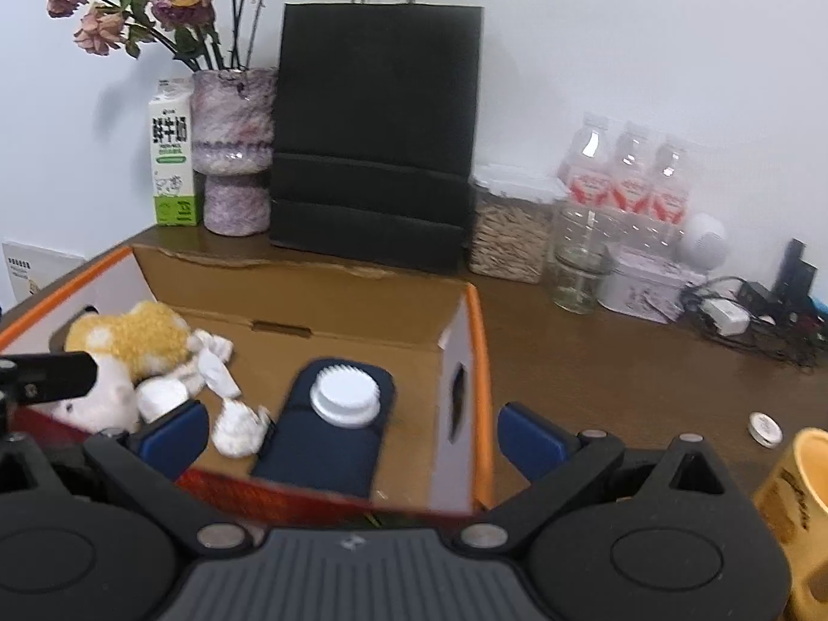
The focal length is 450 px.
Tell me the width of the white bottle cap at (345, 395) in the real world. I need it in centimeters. I'd say 4.3 centimeters.
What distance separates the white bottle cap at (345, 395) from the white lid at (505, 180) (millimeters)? Approximately 344 millimeters.
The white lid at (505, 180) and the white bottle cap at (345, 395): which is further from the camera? That would be the white lid.
